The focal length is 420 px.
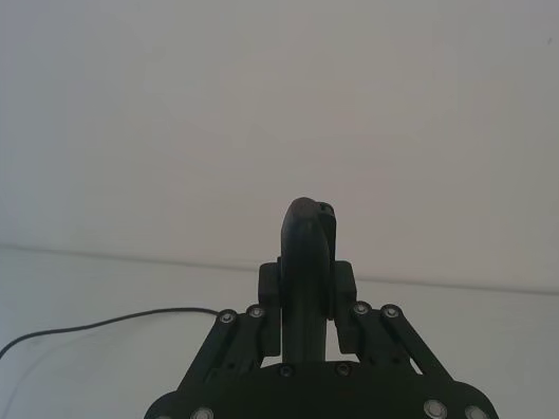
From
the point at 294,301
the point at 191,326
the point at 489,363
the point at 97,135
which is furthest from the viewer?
the point at 97,135

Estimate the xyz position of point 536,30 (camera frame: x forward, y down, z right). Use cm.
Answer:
(38.2, -17.1, 24.5)

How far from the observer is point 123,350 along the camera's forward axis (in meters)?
0.483

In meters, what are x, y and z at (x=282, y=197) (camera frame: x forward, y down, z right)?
(0.547, -0.016, 0.004)

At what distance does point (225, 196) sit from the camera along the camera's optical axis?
0.571 meters

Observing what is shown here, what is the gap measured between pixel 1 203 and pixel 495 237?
757 millimetres

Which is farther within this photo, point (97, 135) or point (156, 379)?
point (97, 135)

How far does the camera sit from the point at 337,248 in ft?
1.837

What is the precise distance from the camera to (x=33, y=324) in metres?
0.539

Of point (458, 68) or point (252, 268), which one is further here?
point (252, 268)

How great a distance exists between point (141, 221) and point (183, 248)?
0.076 meters

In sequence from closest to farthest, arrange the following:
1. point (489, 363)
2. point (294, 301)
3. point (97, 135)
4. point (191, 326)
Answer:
1. point (294, 301)
2. point (489, 363)
3. point (191, 326)
4. point (97, 135)

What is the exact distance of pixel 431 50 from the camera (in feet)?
1.362

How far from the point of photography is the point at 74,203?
0.657 m

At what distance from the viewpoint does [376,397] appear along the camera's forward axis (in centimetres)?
10.6

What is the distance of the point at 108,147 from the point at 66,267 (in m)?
0.208

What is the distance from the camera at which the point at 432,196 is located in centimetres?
48.8

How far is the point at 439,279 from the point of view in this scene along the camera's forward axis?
21.20 inches

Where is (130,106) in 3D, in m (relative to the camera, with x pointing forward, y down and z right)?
(0.544, -0.135, -0.195)

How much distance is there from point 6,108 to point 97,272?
0.271m

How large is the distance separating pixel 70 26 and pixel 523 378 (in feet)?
2.076

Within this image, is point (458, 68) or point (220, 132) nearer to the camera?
point (458, 68)

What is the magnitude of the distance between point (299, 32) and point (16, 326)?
502 mm
